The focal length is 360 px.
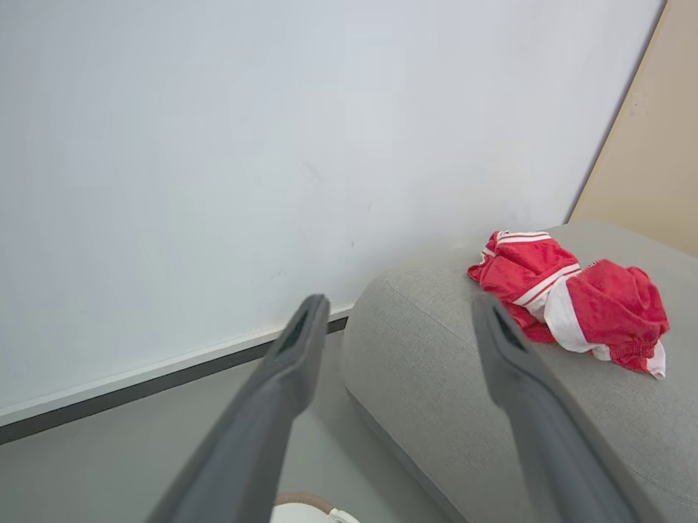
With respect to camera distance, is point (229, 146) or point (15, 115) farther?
point (229, 146)

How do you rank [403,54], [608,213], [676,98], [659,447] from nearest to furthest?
[659,447] < [403,54] < [676,98] < [608,213]

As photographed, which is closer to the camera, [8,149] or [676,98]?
[8,149]

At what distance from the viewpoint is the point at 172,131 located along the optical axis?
533 mm

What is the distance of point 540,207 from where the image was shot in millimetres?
1322

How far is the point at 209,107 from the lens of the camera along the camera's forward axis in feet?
1.79

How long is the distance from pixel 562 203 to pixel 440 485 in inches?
53.21

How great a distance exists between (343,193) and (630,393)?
597 millimetres

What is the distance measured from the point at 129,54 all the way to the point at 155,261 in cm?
28.8

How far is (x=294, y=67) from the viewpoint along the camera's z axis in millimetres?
587

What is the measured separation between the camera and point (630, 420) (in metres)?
0.36

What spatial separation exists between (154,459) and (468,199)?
946 mm

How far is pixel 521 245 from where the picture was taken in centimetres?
50.7

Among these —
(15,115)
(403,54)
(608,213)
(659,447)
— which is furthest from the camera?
(608,213)

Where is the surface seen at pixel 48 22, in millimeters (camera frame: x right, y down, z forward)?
(-328, -262, 415)

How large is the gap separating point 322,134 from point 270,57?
0.15 m

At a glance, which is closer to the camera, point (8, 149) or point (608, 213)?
point (8, 149)

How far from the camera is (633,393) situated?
39.0 cm

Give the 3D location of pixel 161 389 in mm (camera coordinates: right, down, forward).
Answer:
(-350, 243, 695)

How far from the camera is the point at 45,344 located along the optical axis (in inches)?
21.94

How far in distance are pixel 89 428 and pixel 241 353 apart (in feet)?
0.91

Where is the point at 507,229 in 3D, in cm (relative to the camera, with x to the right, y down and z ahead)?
(58.2, -11.7, 124.9)

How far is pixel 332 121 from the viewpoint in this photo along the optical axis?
667 mm
